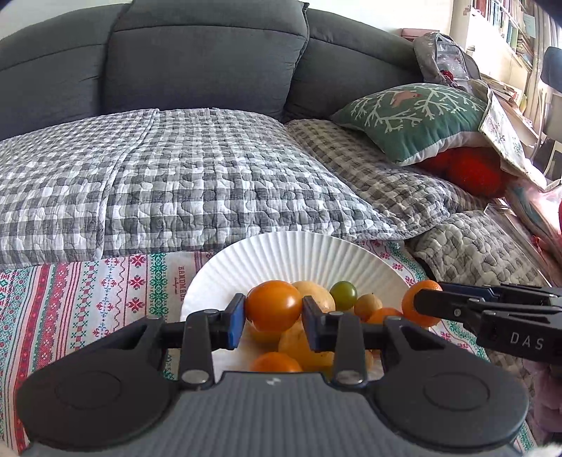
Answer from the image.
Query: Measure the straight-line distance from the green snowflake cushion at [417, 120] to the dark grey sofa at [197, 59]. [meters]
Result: 0.570 meters
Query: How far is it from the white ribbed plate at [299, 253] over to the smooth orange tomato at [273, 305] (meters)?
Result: 0.136 meters
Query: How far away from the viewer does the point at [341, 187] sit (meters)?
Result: 0.366 meters
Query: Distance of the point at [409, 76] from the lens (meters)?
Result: 0.708 meters
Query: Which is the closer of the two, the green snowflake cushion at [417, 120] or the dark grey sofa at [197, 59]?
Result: the green snowflake cushion
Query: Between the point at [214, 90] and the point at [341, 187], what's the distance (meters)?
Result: 0.488 meters
